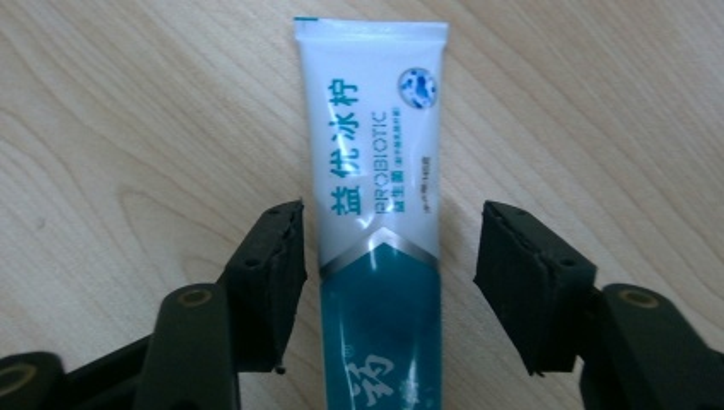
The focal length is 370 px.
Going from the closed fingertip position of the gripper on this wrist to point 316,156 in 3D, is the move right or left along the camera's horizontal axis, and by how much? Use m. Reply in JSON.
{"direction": "left", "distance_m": 0.021}

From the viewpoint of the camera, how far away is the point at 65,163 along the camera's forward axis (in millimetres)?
116

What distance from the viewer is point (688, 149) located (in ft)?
0.409

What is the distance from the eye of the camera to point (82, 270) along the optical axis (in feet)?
0.382

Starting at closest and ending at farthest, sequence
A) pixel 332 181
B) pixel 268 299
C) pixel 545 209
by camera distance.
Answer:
pixel 268 299 → pixel 332 181 → pixel 545 209

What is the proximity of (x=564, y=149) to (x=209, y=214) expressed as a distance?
118mm

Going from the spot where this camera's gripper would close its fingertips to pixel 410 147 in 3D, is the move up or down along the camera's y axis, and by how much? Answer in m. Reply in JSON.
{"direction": "up", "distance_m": 0.023}

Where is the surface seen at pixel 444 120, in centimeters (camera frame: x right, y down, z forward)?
(2.7, -2.7, 12.1)

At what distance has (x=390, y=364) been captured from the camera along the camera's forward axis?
0.099m

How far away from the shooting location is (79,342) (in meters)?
0.117

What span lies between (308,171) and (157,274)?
5.8cm

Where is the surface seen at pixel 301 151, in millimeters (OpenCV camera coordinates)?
(-19, -17, 119)

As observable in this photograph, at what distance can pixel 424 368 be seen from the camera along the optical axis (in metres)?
0.100

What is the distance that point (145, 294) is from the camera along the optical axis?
0.386 feet

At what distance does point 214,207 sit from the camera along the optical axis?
118 mm

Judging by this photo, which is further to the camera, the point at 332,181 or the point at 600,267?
the point at 600,267

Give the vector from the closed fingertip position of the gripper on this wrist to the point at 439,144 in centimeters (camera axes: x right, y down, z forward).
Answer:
(1.7, -2.6, 0.9)

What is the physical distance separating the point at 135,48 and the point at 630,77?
0.162 metres

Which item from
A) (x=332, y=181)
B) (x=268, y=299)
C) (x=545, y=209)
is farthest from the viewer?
(x=545, y=209)

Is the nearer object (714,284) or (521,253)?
(521,253)

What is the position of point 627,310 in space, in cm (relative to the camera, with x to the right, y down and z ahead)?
(4.5, 1.8, 6.2)

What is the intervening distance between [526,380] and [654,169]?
0.083m

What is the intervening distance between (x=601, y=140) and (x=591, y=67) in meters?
0.025

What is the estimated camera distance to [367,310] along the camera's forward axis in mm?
99

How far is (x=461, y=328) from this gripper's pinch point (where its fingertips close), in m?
0.044

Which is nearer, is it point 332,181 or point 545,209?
point 332,181

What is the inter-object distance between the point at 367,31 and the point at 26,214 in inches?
4.72
